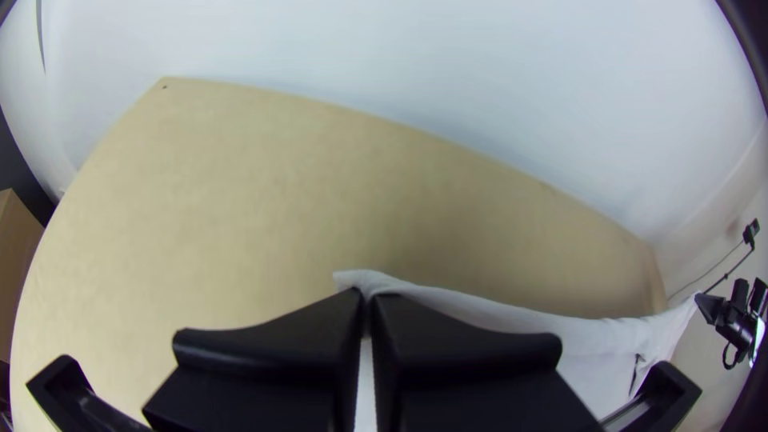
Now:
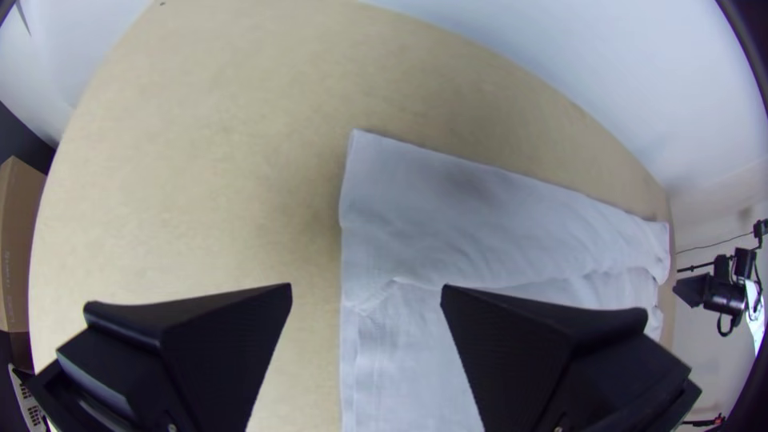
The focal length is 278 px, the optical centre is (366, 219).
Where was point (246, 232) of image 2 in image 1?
[227, 320]
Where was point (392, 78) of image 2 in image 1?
[365, 181]
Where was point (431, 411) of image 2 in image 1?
out of view
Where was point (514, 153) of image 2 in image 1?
[484, 243]
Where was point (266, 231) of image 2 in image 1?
[246, 321]
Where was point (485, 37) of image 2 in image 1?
[455, 132]
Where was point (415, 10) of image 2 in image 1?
[389, 111]
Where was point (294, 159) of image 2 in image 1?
[273, 257]
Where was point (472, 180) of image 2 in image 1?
[442, 274]
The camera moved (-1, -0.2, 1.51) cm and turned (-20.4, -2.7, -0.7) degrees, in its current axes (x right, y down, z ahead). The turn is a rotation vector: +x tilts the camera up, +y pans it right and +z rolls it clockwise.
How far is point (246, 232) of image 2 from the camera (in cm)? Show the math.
Same point in image 1: (227, 320)
Lens distortion: too large to triangulate
Estimated depth ≈ 15.9 cm
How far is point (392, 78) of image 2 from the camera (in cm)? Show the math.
Same point in image 1: (365, 181)
Lens distortion: too large to triangulate
Estimated depth ≈ 21.5 cm
